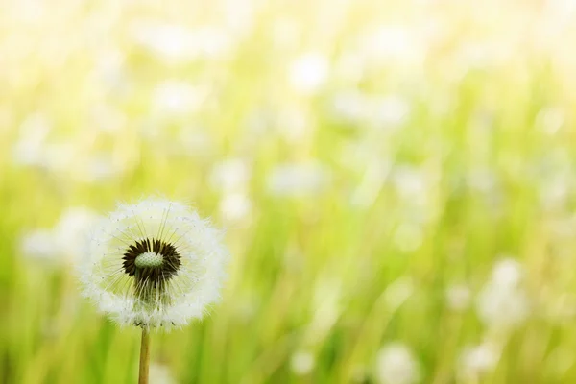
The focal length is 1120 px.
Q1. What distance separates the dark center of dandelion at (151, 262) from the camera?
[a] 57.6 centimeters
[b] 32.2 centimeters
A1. [b]

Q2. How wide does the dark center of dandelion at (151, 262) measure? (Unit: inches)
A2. 0.7 inches.

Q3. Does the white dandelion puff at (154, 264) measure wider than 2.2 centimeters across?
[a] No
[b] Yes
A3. [b]

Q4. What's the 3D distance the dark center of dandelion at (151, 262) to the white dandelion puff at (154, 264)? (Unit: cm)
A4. 0.1 centimeters.

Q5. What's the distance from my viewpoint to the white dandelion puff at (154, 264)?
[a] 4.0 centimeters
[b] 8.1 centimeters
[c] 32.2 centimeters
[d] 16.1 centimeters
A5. [c]

